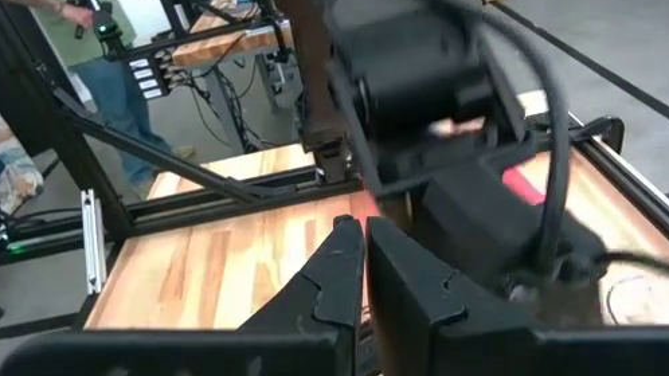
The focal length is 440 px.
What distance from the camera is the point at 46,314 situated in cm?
186.8

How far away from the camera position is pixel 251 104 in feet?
9.551

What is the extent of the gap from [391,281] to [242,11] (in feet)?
5.847

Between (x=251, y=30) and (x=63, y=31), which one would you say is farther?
(x=63, y=31)

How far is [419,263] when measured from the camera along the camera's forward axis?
8.0 cm

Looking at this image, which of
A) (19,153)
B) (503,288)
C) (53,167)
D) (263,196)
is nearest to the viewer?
(503,288)

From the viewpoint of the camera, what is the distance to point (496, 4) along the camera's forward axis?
375.5 centimetres

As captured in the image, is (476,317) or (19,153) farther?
(19,153)

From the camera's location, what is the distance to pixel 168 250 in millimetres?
672

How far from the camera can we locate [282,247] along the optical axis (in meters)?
0.622

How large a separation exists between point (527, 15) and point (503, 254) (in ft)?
12.609

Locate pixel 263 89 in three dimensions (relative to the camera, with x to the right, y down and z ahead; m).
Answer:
(-0.493, -0.691, 3.024)

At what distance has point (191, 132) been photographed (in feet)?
9.199

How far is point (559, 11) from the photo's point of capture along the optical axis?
10.970 feet

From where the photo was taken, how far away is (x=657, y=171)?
176.5cm

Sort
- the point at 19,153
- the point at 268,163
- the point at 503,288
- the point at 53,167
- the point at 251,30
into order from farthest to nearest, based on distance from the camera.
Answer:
the point at 53,167 > the point at 19,153 > the point at 251,30 > the point at 268,163 > the point at 503,288

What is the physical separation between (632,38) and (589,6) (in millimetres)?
745

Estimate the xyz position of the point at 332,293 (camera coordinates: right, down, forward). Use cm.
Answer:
(0.0, 1.6, 6.8)

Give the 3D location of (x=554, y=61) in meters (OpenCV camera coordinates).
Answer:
(1.384, -0.800, 2.721)

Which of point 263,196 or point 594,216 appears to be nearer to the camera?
point 594,216

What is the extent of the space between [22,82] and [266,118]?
224.3 cm

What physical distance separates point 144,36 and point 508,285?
193.5cm

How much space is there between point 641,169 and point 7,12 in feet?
6.890
